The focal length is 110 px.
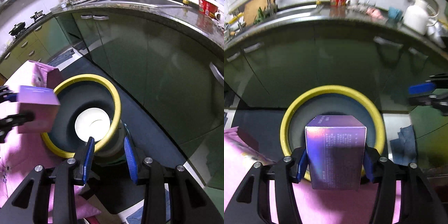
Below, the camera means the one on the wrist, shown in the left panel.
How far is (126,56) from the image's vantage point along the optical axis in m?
0.55

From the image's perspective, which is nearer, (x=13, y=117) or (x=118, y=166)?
(x=13, y=117)

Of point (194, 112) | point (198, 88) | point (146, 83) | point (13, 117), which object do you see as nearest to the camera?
point (13, 117)

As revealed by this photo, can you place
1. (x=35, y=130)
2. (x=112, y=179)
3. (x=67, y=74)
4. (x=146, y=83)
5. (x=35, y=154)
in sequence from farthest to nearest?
(x=67, y=74) > (x=112, y=179) > (x=146, y=83) > (x=35, y=154) > (x=35, y=130)

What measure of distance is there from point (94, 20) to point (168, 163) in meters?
1.11

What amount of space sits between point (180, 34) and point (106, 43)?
20.65 inches

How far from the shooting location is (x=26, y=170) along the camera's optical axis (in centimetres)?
16.7

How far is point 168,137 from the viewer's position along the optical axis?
0.79m

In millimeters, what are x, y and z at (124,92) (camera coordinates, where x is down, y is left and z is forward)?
(-188, -120, 1039)

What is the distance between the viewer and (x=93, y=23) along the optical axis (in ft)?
1.71

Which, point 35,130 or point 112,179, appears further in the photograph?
point 112,179

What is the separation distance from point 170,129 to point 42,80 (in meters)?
0.77

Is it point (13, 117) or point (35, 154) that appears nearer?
point (13, 117)

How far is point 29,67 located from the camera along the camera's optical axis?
33.1 centimetres

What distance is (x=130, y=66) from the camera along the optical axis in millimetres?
590

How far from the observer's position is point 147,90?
612mm

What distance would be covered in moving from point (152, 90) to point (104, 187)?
30.66 inches

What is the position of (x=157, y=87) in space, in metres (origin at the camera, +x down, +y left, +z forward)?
(-0.122, -0.227, 0.503)

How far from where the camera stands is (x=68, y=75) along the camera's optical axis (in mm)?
1299

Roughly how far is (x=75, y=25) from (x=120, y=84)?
741 mm

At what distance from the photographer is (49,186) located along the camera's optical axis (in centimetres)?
5.9

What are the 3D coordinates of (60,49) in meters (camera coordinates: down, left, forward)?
(-1.101, 0.890, 1.541)

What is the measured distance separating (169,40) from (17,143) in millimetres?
532
